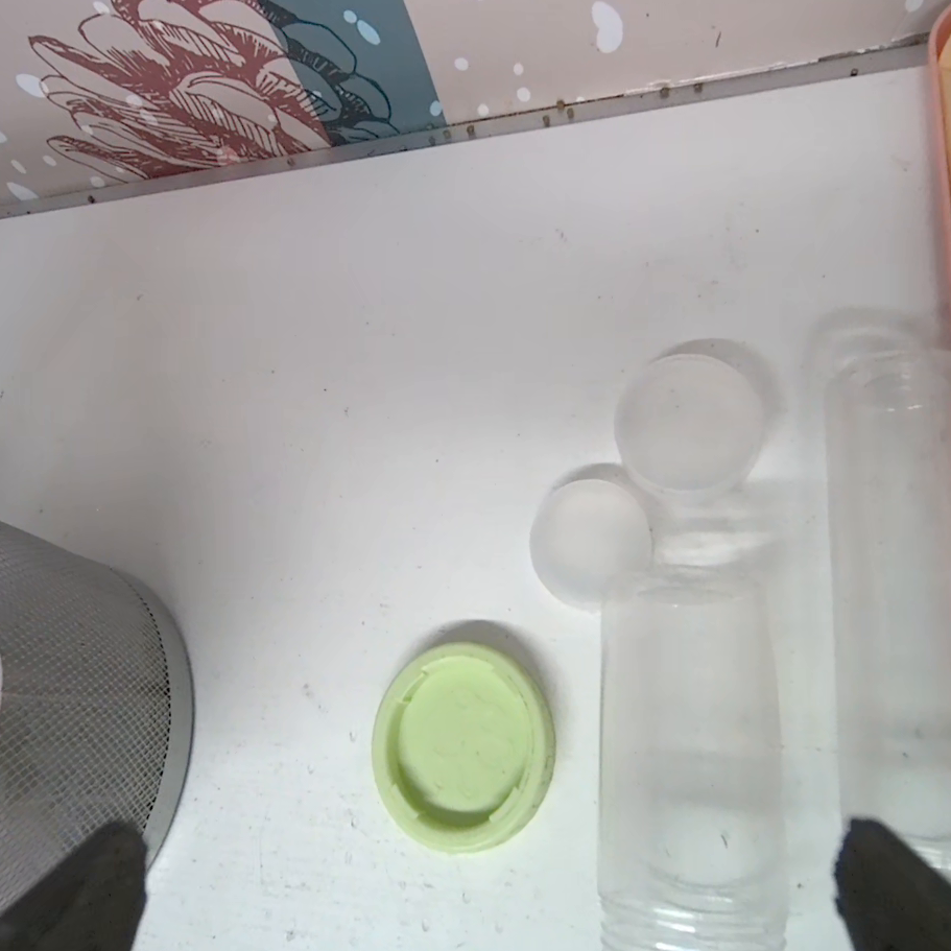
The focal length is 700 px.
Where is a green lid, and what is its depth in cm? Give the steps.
Location: (464, 743)
Endpoints: (373, 747), (553, 747)
Size in pixels = 553 - 373 = 180 px
Actual size ≈ 8.0 cm
Distance = focal length · actual size / size in pixels = 700 · 8.0 / 180 = 31.1 cm
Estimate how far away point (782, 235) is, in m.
0.359
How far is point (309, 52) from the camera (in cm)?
44.9
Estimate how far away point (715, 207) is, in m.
0.376
